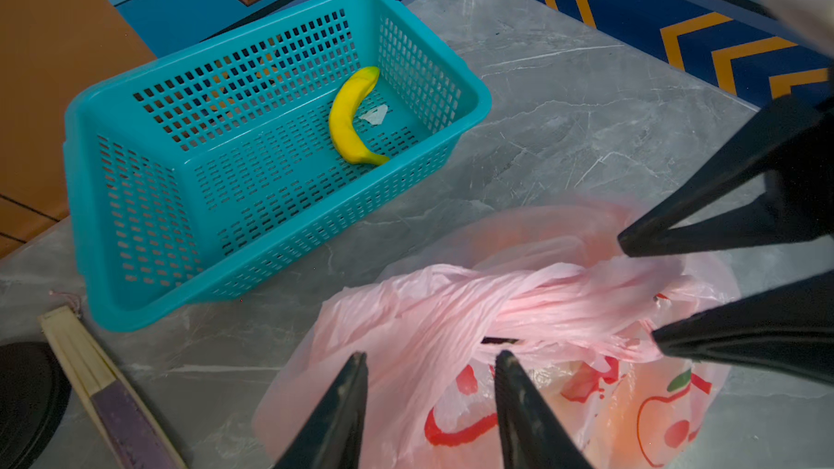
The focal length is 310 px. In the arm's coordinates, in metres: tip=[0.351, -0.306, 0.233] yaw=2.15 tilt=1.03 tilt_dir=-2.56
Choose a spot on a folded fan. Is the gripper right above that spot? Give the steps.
Folded fan: at (96, 381)
Spot straight below the gripper: (430, 379)
Offset right in the image ≈ -0.295 m
Offset up in the image ≈ 0.011 m
Image right, in the arm's axes = (cos(yaw), sin(yaw)) = (cos(2.15), sin(2.15)) = (-0.547, 0.837)
Image up, in the arm's axes = (-sin(yaw), cos(yaw)) = (-0.837, -0.547)
Move = offset right * image right + offset up * image up = -0.295 * (-0.547, 0.837) + 0.011 * (-0.837, -0.547) = (0.152, -0.253) m
Target = tip + move = (0.351, -0.306) + (0.152, -0.253) = (0.503, -0.559) m
Length of the move = sqrt(0.152^2 + (-0.253)^2) = 0.295 m
Lined up (within 0.02 m)? 0.295 >= 0.02, so no
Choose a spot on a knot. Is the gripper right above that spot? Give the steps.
Knot: at (518, 299)
Spot straight below the gripper: (430, 379)
Offset right in the image ≈ 0.042 m
Offset up in the image ≈ 0.031 m
Image right, in the arm's axes = (cos(yaw), sin(yaw)) = (cos(2.15), sin(2.15)) = (-0.547, 0.837)
Image up, in the arm's axes = (-sin(yaw), cos(yaw)) = (-0.837, -0.547)
Move = offset right * image right + offset up * image up = 0.042 * (-0.547, 0.837) + 0.031 * (-0.837, -0.547) = (-0.049, 0.018) m
Target = tip + move = (0.351, -0.306) + (-0.049, 0.018) = (0.302, -0.288) m
Length of the move = sqrt((-0.049)^2 + 0.018^2) = 0.052 m
Lined up (within 0.02 m)? 0.052 >= 0.02, so no
